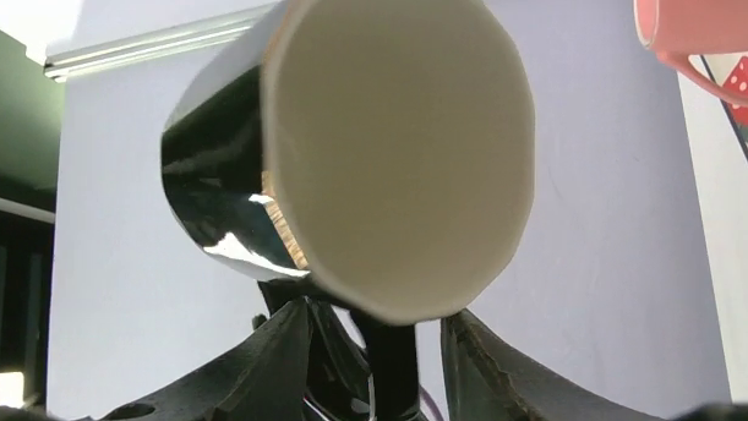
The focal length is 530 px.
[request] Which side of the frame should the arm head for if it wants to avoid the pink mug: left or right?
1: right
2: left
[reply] 2
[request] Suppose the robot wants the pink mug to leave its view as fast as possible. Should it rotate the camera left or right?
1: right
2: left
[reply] 2
